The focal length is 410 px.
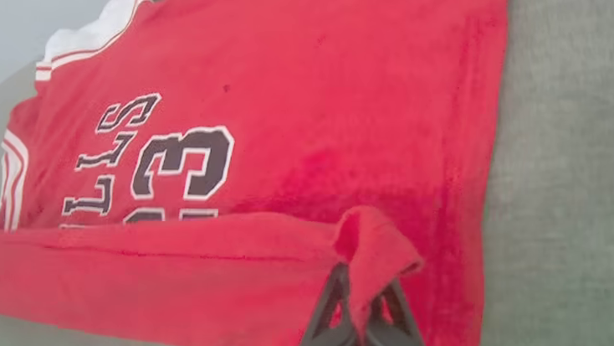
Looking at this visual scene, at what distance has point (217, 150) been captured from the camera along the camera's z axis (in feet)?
0.809

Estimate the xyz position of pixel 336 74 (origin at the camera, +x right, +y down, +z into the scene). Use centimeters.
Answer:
(1.6, -5.0, 21.7)

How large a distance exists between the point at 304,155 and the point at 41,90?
330mm

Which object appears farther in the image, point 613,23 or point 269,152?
point 269,152

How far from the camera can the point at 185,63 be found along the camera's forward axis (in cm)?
30.4

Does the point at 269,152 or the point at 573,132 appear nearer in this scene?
the point at 573,132

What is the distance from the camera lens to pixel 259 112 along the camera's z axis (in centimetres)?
23.9

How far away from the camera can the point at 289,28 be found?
0.832 ft

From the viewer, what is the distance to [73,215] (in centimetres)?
30.9

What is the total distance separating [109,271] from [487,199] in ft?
0.618

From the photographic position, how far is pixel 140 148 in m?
0.292

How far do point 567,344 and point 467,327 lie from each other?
0.033 meters

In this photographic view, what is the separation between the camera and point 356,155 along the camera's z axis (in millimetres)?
190

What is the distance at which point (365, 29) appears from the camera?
217 millimetres

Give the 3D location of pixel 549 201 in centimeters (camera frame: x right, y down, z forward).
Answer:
(9.0, 1.0, 14.6)

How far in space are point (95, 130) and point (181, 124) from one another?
0.104 metres

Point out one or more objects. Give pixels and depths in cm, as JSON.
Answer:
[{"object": "garment", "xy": [319, 68], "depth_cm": 22.5}]

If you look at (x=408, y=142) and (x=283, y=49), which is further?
(x=283, y=49)
